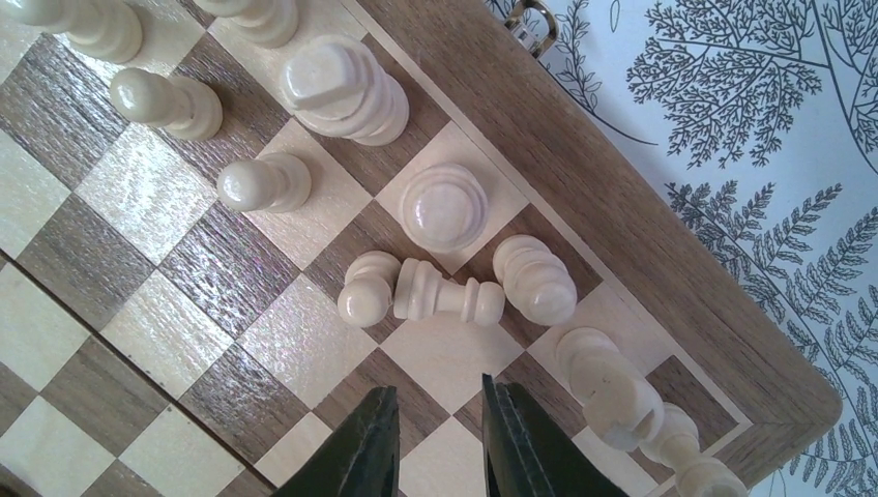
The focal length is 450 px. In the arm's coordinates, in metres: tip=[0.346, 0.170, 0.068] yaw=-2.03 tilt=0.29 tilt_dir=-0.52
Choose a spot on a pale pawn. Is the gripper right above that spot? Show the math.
Pale pawn: pixel (263, 183)
Spot straight below the gripper: (449, 350)
Offset right in the image ≈ -0.040 m
Offset up in the image ≈ 0.048 m
Image right, in the arm's axes = (cos(yaw), sin(yaw)) = (cos(-2.03), sin(-2.03)) = (-0.443, -0.896)
Image up, in the arm's axes = (-sin(yaw), cos(yaw)) = (0.896, -0.443)
Move = offset right · image right + offset up · image up = -0.040 · (-0.443, -0.896) + 0.048 · (0.896, -0.443) = (0.061, 0.015) m
Goal = tip + move = (0.346, 0.170) + (0.061, 0.015) = (0.407, 0.185) m
Distance to move = √(0.061² + 0.015²) = 0.063 m
Lined up (within 0.02 m)? 0.063 ≥ 0.02, so no
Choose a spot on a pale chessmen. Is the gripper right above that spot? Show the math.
Pale chessmen: pixel (172, 103)
Spot straight below the gripper: (449, 350)
Offset right in the image ≈ -0.062 m
Offset up in the image ≈ 0.066 m
Image right, in the arm's axes = (cos(yaw), sin(yaw)) = (cos(-2.03), sin(-2.03)) = (-0.443, -0.896)
Image up, in the arm's axes = (-sin(yaw), cos(yaw)) = (0.896, -0.443)
Move = offset right · image right + offset up · image up = -0.062 · (-0.443, -0.896) + 0.066 · (0.896, -0.443) = (0.087, 0.026) m
Goal = tip + move = (0.346, 0.170) + (0.087, 0.026) = (0.433, 0.196) m
Distance to move = √(0.087² + 0.026²) = 0.091 m
Lined up (within 0.02 m)? 0.091 ≥ 0.02, so no
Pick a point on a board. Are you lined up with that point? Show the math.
Board: pixel (187, 367)
Spot straight below the gripper: (449, 350)
Offset right in the image ≈ -0.079 m
Offset up in the image ≈ -0.005 m
Image right, in the arm's axes = (cos(yaw), sin(yaw)) = (cos(-2.03), sin(-2.03)) = (-0.443, -0.896)
Image up, in the arm's axes = (-sin(yaw), cos(yaw)) = (0.896, -0.443)
Move = offset right · image right + offset up · image up = -0.079 · (-0.443, -0.896) + (-0.005) · (0.896, -0.443) = (0.031, 0.073) m
Goal = tip + move = (0.346, 0.170) + (0.031, 0.073) = (0.377, 0.243) m
Distance to move = √(0.031² + 0.073²) = 0.079 m
Lined up (within 0.02 m)? 0.079 ≥ 0.02, so no
